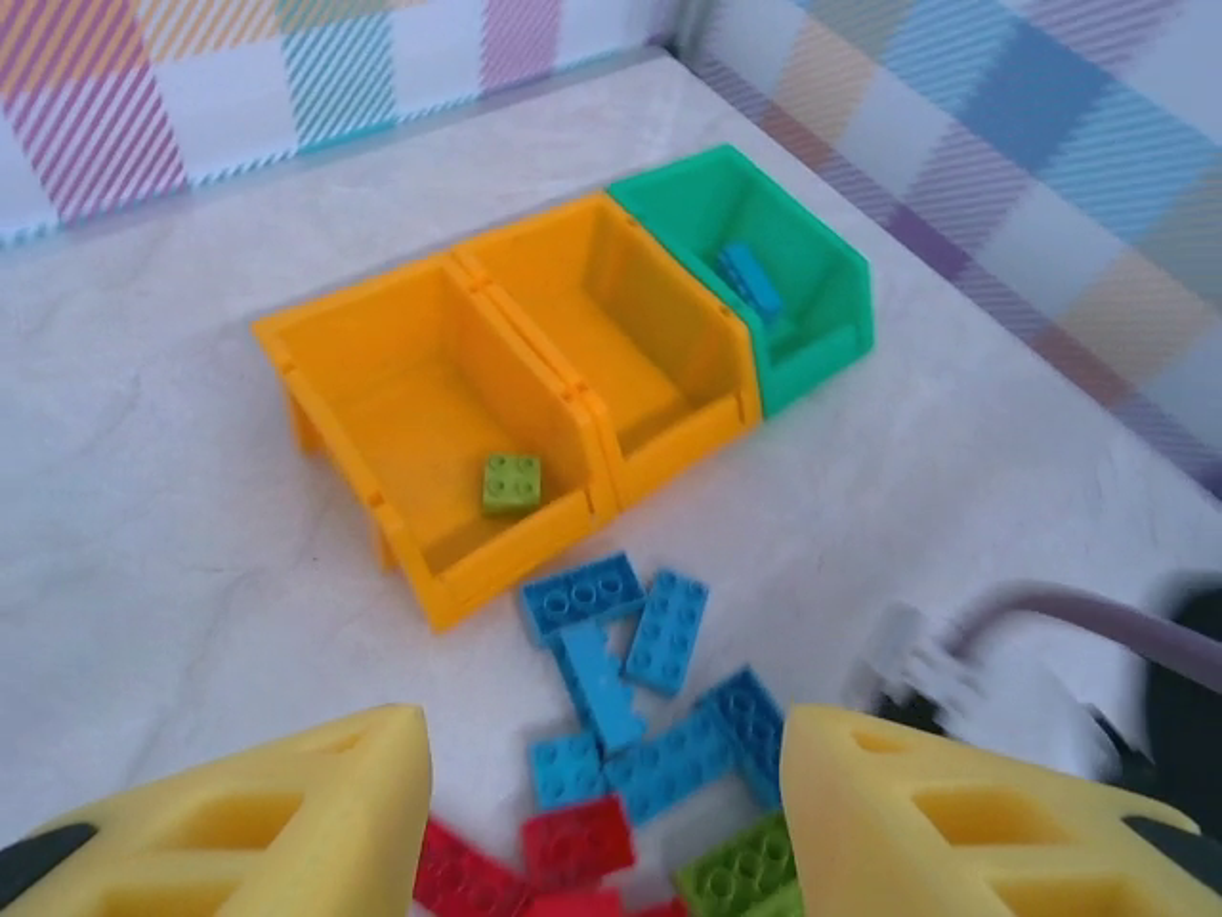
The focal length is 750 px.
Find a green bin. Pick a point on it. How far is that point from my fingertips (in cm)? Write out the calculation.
Where the fingertips would meet: at (606, 744), depth ≈ 9.3 cm
Green bin: at (821, 335), depth ≈ 55.2 cm
Ahead = object depth − fingertip depth = 55.2 − 9.3 = 45.9 cm
Right of the fingertips ≈ 16.3 cm
Down from the fingertips ≈ -12.8 cm
Total distance = √(ahead² + right² + down²) = √(45.9² + 16.3² + (-12.8)²) = 50.4 cm
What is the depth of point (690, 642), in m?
0.401
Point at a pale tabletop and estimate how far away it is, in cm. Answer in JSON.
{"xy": [172, 535], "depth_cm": 39.6}
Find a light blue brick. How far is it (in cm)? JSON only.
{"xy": [751, 279], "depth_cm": 54.0}
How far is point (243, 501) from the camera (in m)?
0.414
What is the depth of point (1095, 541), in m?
0.519
